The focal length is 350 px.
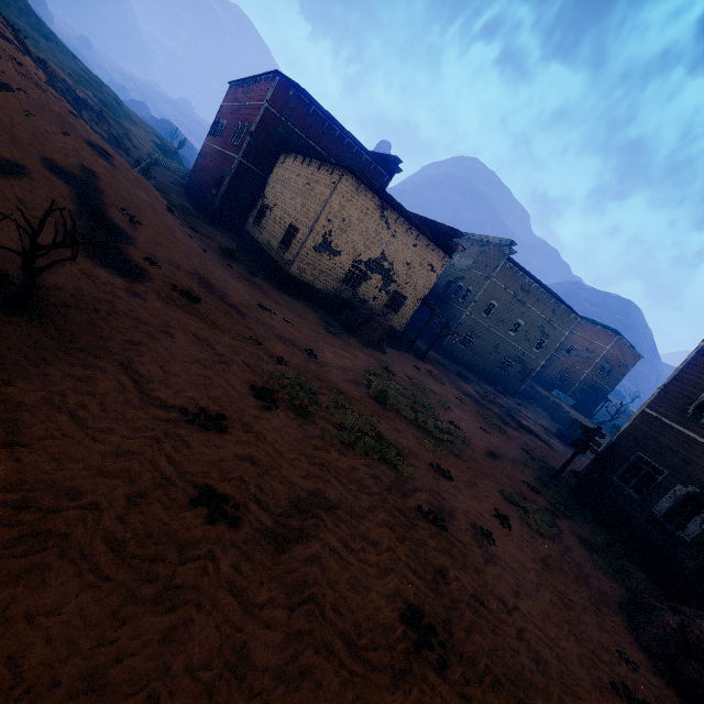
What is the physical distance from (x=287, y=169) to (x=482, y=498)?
22.7 meters

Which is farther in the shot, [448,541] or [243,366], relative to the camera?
[243,366]

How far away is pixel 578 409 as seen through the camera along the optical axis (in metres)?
49.1

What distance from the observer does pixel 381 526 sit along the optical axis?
645 centimetres

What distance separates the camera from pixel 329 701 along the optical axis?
139 inches

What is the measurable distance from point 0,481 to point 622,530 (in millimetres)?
18661

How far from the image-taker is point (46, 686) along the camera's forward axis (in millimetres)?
2600

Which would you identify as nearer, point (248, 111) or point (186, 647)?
point (186, 647)

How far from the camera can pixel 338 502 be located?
20.8 ft

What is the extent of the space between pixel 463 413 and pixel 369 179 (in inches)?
550

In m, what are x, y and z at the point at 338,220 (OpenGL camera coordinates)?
(-0.75, 7.16, -19.17)

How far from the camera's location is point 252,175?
26453 millimetres

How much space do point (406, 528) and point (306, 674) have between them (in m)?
3.47

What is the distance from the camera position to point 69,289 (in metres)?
7.38

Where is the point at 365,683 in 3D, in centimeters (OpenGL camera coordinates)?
(15, -366, -389)

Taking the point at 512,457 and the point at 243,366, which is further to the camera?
the point at 512,457

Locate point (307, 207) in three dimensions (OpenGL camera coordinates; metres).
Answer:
(-2.51, 8.14, -19.80)

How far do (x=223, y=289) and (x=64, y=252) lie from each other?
4.97 m

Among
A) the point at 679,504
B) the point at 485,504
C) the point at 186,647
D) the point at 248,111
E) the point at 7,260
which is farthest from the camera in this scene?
the point at 248,111

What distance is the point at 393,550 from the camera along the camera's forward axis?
604 centimetres

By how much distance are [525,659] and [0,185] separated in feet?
49.1

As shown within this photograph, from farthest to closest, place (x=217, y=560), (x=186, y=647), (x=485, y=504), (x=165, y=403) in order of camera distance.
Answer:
(x=485, y=504)
(x=165, y=403)
(x=217, y=560)
(x=186, y=647)

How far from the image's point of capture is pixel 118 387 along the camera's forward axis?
18.7ft
